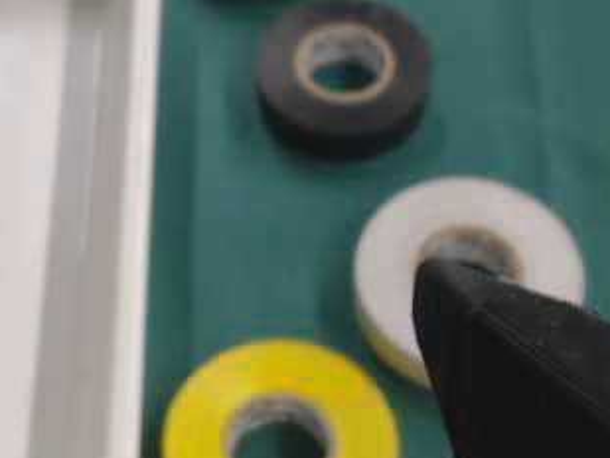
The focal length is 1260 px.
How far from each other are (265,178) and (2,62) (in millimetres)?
121

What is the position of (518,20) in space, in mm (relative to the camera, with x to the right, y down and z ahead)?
(86, -84, 522)

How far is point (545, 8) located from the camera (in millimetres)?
525

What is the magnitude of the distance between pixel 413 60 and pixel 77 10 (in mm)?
142

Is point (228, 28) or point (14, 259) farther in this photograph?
point (228, 28)

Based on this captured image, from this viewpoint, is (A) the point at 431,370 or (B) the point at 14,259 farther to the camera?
(B) the point at 14,259

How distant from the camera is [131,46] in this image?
0.460 meters

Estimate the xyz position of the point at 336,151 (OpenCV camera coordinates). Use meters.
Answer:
(0.012, -0.029, 0.476)

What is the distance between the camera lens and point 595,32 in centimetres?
51.9

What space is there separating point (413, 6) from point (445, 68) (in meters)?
0.034

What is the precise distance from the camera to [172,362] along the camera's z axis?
43.6 cm

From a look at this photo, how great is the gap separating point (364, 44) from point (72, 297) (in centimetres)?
15.3

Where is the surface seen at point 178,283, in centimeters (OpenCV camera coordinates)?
(-4.6, 2.0, 45.3)

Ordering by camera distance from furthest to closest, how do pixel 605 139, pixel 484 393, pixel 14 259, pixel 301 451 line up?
pixel 605 139, pixel 14 259, pixel 301 451, pixel 484 393

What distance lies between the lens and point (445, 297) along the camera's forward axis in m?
0.152

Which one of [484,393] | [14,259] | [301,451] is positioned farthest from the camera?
[14,259]

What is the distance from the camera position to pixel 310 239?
464 mm

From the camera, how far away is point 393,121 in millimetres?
470

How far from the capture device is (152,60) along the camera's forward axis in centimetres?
45.6

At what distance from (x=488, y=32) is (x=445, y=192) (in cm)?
9.5

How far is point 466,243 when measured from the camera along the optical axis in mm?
450

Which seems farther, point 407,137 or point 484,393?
point 407,137

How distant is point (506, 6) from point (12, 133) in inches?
8.16
